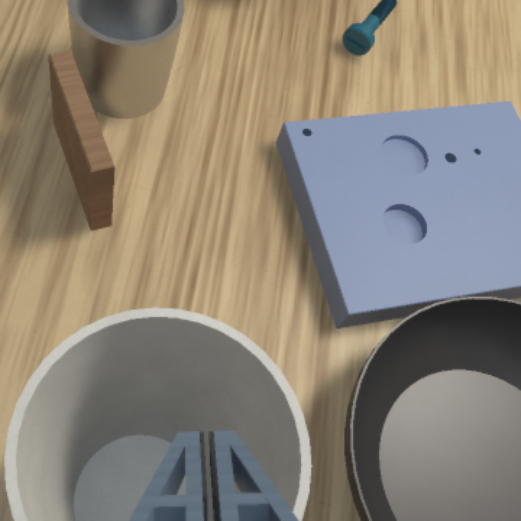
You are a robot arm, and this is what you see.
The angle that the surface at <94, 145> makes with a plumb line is 90°.
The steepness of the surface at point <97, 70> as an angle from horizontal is 86°.
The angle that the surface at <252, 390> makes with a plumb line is 7°.
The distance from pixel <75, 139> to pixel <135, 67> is 5 centimeters.
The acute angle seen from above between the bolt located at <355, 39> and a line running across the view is 58°.
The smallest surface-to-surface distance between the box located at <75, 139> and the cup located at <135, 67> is 1 centimeter.
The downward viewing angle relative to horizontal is 60°.
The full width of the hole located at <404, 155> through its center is 3 centimeters.
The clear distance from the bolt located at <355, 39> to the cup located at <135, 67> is 11 centimeters.
